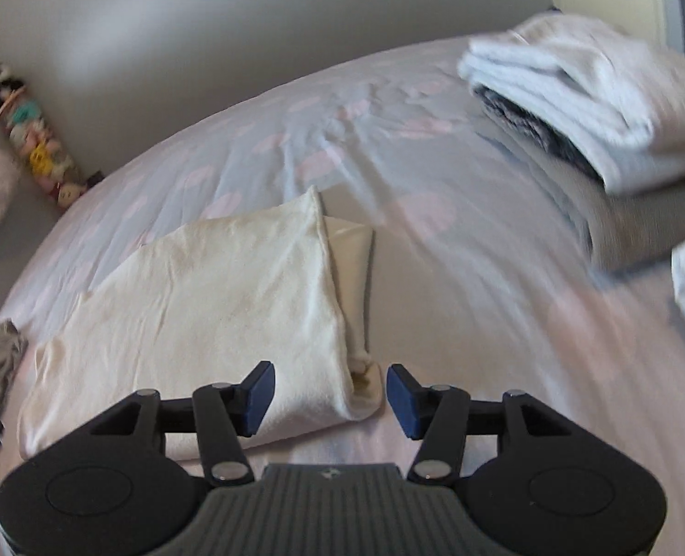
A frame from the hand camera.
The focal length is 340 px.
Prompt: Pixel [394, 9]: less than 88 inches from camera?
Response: yes

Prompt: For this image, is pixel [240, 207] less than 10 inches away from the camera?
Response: no

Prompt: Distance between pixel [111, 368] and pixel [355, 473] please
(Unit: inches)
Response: ~12.9 inches

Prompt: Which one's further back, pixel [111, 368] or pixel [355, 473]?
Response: pixel [111, 368]

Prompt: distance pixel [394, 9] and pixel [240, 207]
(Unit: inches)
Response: ~65.0 inches

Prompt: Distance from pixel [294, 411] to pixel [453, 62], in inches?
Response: ~30.1 inches

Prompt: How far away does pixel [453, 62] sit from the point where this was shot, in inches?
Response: ~24.8 inches

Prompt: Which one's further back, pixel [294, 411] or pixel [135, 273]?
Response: pixel [135, 273]

